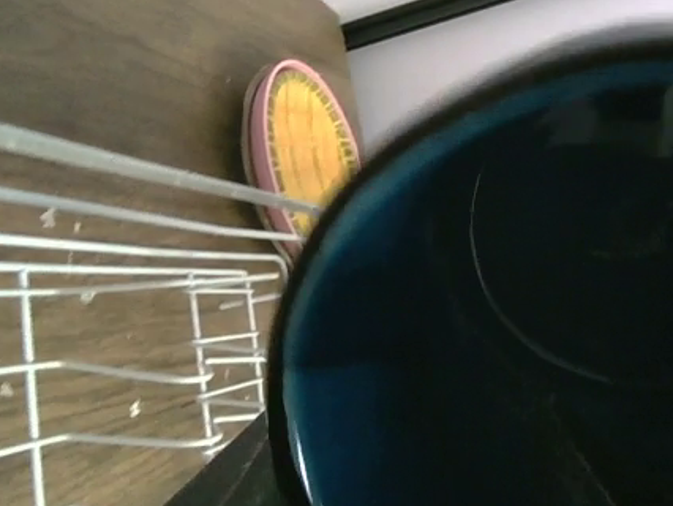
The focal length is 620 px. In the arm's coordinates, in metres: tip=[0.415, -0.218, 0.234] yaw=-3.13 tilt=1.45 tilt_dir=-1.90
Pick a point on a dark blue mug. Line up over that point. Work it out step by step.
Dark blue mug: at (591, 347)
Going straight down, the gripper lands at: (374, 450)
Gap right in the image ≈ 0.038 m
Gap up in the image ≈ 0.034 m
Image right, in the arm's axes = (cos(yaw), sin(yaw)) = (cos(-3.13), sin(-3.13)) = (-1.000, -0.012)
Image up, in the arm's axes = (-sin(yaw), cos(yaw)) = (0.012, -1.000)
Move = gap right × image right + gap up × image up = 0.038 × (-1.000, -0.012) + 0.034 × (0.012, -1.000) = (-0.038, -0.034) m
Target = tip + move = (0.415, -0.218) + (-0.038, -0.034) = (0.377, -0.252) m
Distance to move = √((-0.038)² + (-0.034)²) = 0.051 m
Lined up already (within 0.02 m)? 0.051 ≥ 0.02, so no
